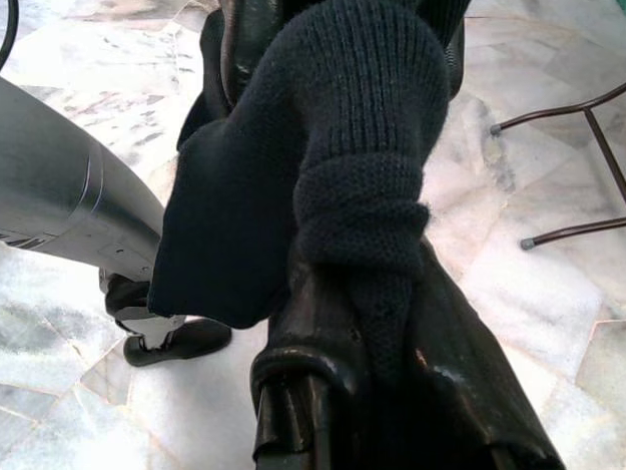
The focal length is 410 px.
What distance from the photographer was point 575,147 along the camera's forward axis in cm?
112.7

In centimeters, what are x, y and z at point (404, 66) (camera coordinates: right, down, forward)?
(1.4, -2.7, 6.3)

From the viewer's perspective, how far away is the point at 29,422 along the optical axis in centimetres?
67.0

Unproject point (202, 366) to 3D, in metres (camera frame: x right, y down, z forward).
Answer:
(-0.200, 0.238, 0.736)

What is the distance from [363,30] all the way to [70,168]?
0.255 metres

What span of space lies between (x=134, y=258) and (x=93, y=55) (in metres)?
1.089

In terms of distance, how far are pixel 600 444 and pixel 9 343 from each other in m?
1.085

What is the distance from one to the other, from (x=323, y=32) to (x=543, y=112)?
1202mm

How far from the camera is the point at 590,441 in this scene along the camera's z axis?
0.734 metres

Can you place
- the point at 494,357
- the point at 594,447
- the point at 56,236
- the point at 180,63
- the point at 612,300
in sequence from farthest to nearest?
the point at 180,63 → the point at 612,300 → the point at 594,447 → the point at 56,236 → the point at 494,357

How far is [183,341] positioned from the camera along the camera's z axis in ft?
2.389

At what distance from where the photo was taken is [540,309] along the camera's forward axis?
0.863 metres

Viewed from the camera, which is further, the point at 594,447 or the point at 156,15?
the point at 156,15

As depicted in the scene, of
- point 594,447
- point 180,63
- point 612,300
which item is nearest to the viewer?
point 594,447

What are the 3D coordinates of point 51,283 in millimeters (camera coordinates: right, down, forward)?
(-516, 95, 798)

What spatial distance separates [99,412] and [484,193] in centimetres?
94.7

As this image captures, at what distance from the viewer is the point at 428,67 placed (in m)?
0.065

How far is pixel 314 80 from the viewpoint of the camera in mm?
66

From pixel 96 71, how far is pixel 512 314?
1245 millimetres

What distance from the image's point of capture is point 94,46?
1189 millimetres

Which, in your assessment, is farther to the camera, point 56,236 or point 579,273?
point 579,273

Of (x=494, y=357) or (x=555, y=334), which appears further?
(x=555, y=334)

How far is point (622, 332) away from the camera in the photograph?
851 mm
